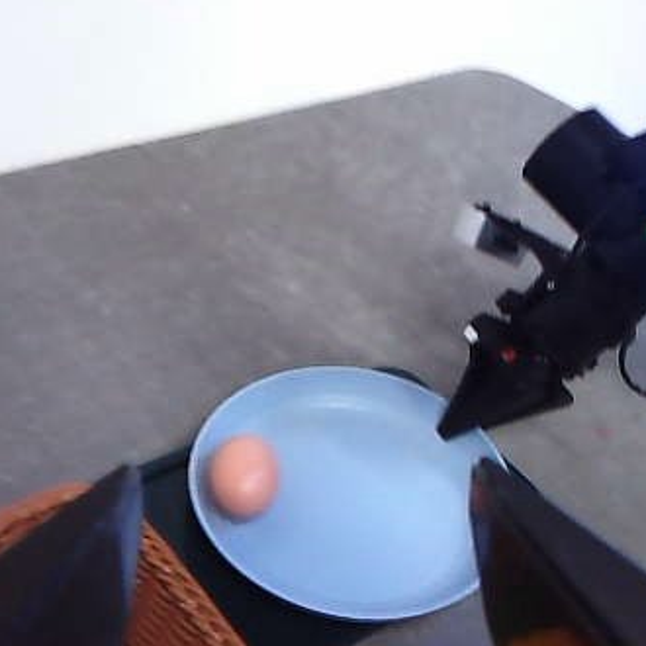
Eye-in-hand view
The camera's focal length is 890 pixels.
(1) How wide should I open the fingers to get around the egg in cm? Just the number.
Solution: 4.4
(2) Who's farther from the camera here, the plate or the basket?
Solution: plate
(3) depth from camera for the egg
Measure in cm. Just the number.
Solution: 53.4
